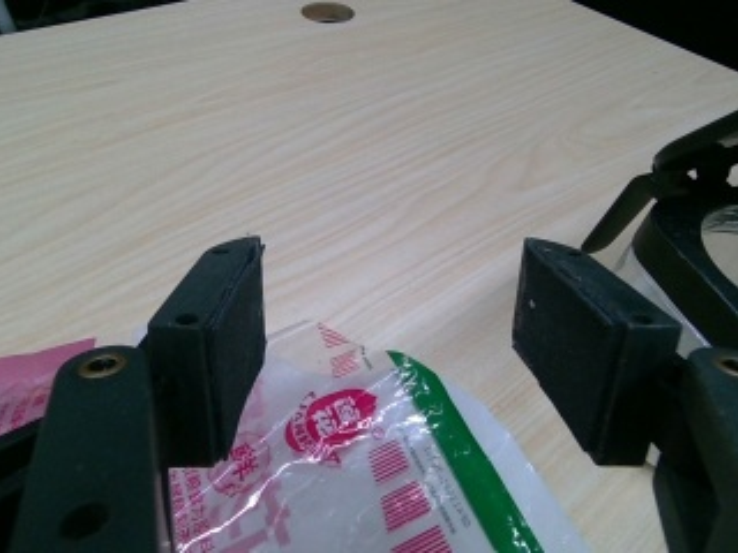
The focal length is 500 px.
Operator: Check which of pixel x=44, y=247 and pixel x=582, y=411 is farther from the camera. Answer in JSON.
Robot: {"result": "pixel x=44, y=247"}
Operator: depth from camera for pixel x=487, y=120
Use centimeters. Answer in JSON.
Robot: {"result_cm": 35.5}
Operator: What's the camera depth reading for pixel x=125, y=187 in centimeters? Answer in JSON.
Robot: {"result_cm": 27.5}
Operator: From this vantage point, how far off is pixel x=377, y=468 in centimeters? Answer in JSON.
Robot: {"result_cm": 14.4}
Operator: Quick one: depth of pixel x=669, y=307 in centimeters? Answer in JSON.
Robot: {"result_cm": 16.5}
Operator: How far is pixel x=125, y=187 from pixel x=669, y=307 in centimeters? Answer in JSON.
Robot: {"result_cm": 26.6}
